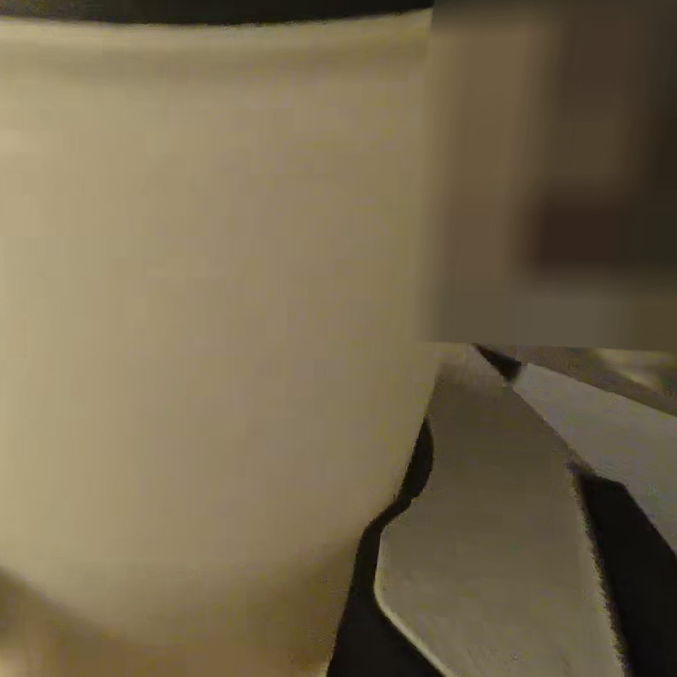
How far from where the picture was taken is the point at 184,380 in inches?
2.19

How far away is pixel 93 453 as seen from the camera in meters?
0.058

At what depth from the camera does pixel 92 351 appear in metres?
0.052

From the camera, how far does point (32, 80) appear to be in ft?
0.140

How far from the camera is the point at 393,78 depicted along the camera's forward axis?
0.170 ft

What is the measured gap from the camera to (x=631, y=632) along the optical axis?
3.08 inches

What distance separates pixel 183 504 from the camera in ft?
0.210
